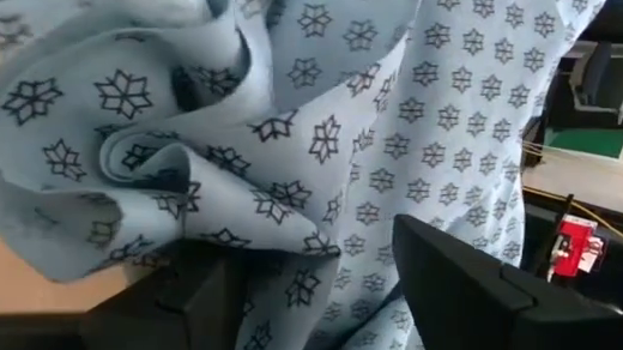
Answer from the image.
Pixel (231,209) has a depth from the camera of 76 mm.
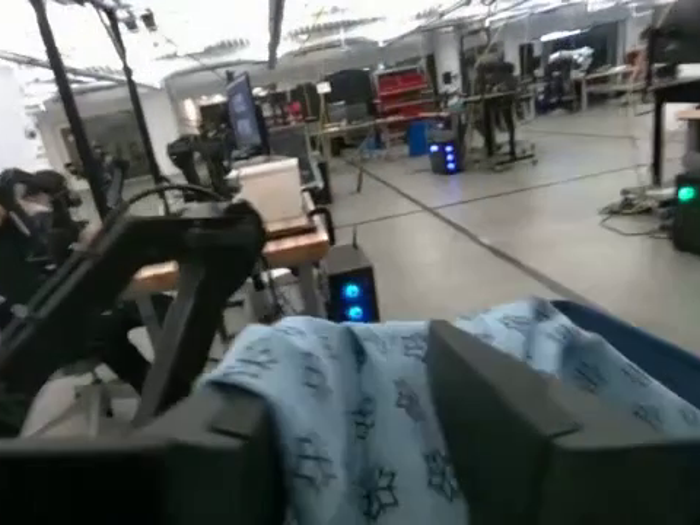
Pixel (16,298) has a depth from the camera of 1808 mm.
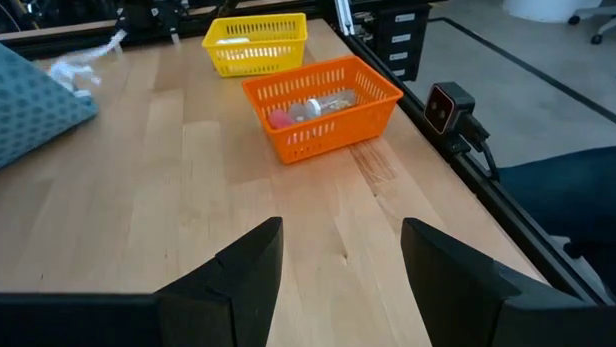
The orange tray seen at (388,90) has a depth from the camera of 368 mm.
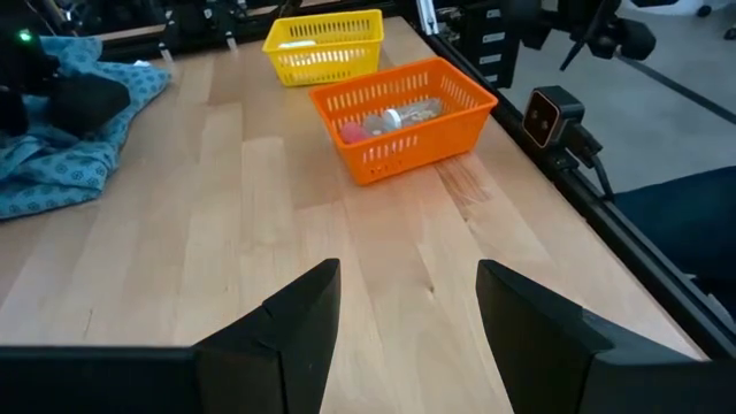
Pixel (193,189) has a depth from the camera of 400 mm.
